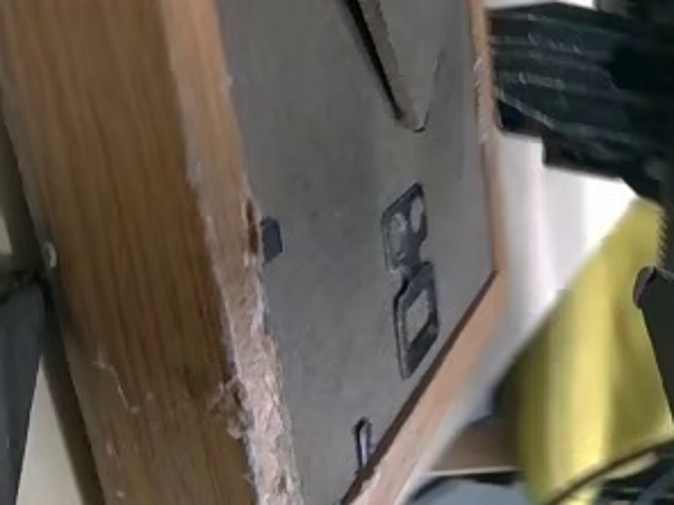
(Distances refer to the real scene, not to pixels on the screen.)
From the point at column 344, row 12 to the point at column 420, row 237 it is 4.8 cm.
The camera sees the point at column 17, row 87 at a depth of 8.7 cm.
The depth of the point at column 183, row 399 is 9.5 cm.
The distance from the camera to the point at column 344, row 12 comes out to 12.6 cm.
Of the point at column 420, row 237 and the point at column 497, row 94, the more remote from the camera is the point at column 497, row 94.
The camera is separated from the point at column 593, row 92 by 23.7 cm.
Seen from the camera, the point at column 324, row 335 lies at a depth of 11.7 cm.
